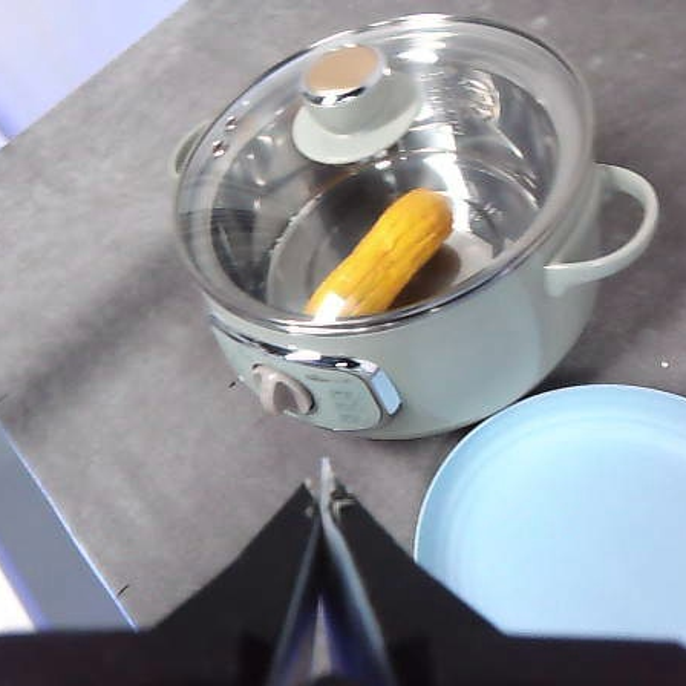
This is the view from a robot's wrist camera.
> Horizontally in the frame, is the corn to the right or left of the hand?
right
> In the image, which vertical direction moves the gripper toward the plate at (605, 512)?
down
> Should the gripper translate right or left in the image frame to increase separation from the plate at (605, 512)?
left
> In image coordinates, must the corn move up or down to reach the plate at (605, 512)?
down
